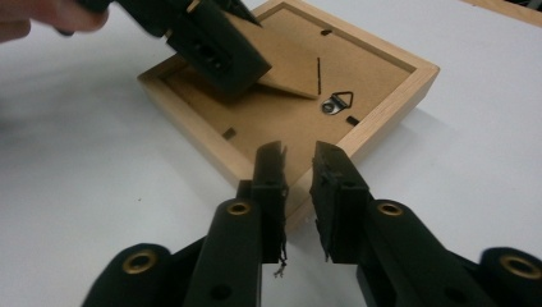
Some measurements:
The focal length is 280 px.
Which one is farther, camera-wise: the spot at pixel (478,151) or the spot at pixel (104,259)? Reply in plain English.
The spot at pixel (478,151) is the farther one.

Report the depth value at the spot at pixel (361,182). Use centimetres. Reply in plain English.
It's roughly 7.2 centimetres from the lens.

Where along the depth axis is the spot at pixel (385,87), counting from the camera (centimetres)? Reply in plain English.
Maybe 14.9 centimetres.

depth from camera for the spot at pixel (271,228)
Use centimetres. Reply in plain English.
7.4 centimetres from the camera.

quick q: the spot at pixel (197,108) under 30 centimetres from the cam? (Y/N)
Y

Camera distance of the spot at pixel (63,188) (centimetres)? Reply in plain English.
About 14.5 centimetres.

